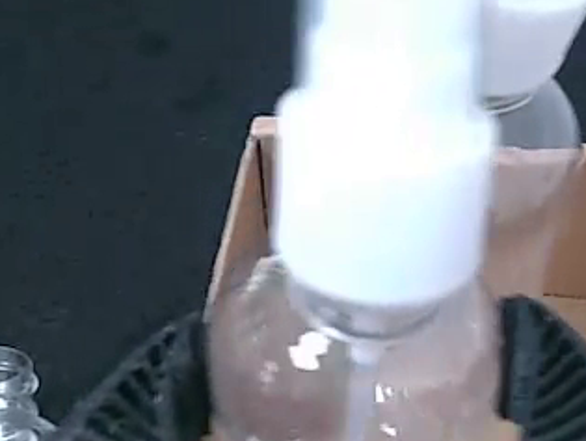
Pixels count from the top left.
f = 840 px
The spot at column 39, row 26 lies at roughly 0.29 m from the camera.
The spot at column 62, row 120 lies at roughly 0.27 m from the camera.
The spot at column 67, row 30 lies at roughly 0.29 m from the camera.
The spot at column 112, row 235 lies at roughly 0.24 m from the camera.
